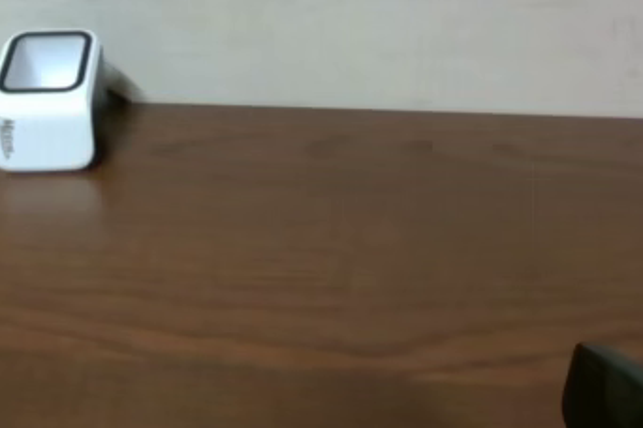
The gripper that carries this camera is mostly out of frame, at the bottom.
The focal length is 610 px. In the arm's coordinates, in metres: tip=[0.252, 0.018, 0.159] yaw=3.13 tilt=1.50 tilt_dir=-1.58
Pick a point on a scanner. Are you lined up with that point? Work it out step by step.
Scanner: at (44, 102)
Going straight down, the gripper lands: below the picture
Offset right in the picture ≈ -0.161 m
Offset up in the picture ≈ 0.375 m
Picture right, in the arm's axes = (cos(yaw), sin(yaw)) = (cos(3.13), sin(3.13)) = (-1.000, 0.012)
Picture up, in the arm's axes = (-sin(yaw), cos(yaw)) = (-0.012, -1.000)
Move = offset right · picture right + offset up · picture up = -0.161 · (-1.000, 0.012) + 0.375 · (-0.012, -1.000) = (0.157, -0.377) m
Goal = tip + move = (0.252, 0.018) + (0.157, -0.377) = (0.409, -0.359) m
Length of the move = √(0.157² + (-0.377)²) = 0.408 m
Lined up (within 0.02 m)? 0.408 ≥ 0.02, so no
